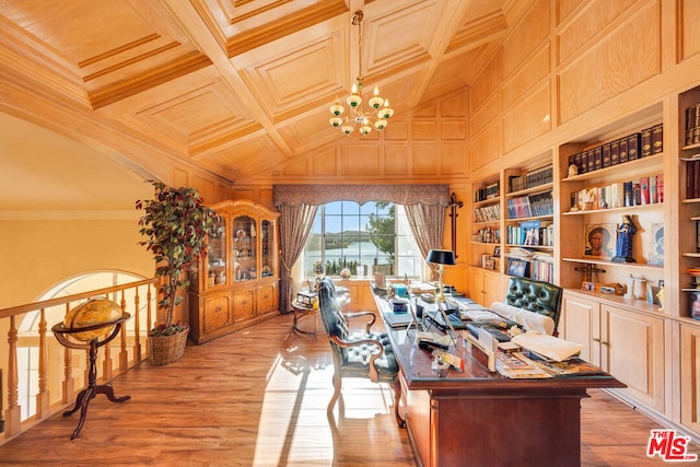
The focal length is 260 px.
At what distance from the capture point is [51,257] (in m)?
4.60

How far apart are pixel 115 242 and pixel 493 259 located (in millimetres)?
6563

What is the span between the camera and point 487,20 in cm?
339

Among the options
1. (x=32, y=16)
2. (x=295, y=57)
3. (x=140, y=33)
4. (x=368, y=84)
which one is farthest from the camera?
(x=368, y=84)

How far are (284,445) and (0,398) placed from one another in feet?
9.43

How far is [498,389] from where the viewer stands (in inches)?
52.3

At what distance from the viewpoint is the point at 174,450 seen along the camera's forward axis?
1.85 m

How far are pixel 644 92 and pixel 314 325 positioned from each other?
178 inches

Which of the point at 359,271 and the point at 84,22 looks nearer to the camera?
the point at 84,22

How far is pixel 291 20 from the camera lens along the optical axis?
2227mm

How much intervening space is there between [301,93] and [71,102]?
209cm

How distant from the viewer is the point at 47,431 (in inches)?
78.9

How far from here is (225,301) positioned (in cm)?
394

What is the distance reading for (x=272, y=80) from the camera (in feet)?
9.23

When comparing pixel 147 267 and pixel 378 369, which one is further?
pixel 147 267

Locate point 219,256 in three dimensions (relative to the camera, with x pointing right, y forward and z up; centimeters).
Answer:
(-199, 400, -35)

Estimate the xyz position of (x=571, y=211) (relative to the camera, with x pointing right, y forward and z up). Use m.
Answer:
(2.35, 2.79, 0.23)

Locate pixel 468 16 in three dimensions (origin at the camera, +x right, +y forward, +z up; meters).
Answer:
(1.44, 3.18, 2.62)

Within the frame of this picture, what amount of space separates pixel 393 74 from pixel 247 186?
3.12 meters

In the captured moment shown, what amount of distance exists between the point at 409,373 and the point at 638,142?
2691mm

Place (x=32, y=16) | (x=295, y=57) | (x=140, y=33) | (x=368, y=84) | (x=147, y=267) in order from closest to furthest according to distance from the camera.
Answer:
1. (x=32, y=16)
2. (x=140, y=33)
3. (x=295, y=57)
4. (x=368, y=84)
5. (x=147, y=267)

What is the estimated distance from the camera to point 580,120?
101 inches

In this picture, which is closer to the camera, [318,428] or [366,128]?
[318,428]
